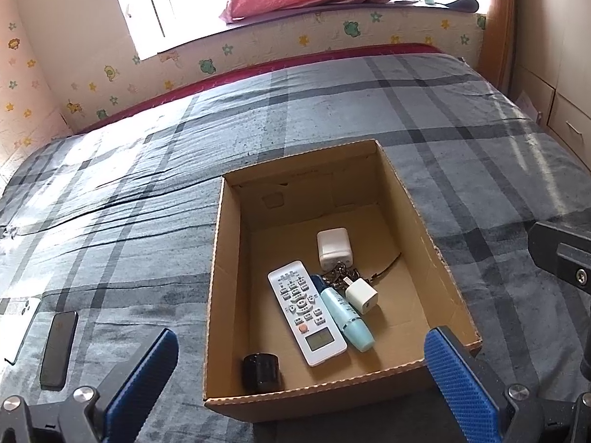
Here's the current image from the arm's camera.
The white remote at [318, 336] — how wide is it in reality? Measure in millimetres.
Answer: 46 mm.
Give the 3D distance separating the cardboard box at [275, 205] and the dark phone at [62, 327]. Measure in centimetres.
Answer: 44.8 cm.
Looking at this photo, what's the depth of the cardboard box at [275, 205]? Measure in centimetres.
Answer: 44.1 cm.
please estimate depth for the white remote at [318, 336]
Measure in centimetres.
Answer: 32.2 cm.
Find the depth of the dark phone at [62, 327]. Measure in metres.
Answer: 0.402 m.
